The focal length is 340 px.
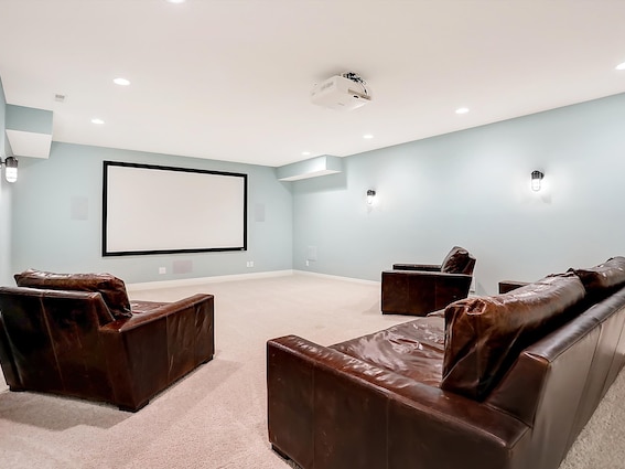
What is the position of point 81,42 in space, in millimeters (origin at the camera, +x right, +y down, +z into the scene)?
(-1844, -1527, 2721)

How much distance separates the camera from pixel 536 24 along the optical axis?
253 cm

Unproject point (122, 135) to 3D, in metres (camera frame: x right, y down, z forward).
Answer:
(-2.97, -1.55, 5.36)

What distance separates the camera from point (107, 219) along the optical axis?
242 inches

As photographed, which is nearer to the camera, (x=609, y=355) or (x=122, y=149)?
(x=609, y=355)

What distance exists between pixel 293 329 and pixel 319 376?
2.44 meters

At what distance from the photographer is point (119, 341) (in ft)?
6.70

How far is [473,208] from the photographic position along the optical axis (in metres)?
5.21

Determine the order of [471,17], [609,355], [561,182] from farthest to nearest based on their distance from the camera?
1. [561,182]
2. [471,17]
3. [609,355]

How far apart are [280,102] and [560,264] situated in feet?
13.1

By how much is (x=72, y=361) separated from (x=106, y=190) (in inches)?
187

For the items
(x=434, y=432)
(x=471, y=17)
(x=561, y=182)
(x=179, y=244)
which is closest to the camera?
(x=434, y=432)

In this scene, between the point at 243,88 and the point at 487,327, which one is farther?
the point at 243,88

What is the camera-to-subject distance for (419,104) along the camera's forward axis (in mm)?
4159

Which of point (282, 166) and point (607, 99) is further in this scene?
point (282, 166)

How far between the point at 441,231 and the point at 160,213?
5.18 meters

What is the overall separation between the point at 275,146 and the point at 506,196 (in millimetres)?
3787

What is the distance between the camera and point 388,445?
1.20 m

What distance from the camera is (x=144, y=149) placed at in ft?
20.8

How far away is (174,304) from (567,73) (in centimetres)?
414

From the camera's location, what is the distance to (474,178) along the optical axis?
5.18 metres

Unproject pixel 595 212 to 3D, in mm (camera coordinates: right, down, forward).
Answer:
(3321, -259, 4077)

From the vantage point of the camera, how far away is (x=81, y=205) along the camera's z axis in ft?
19.4
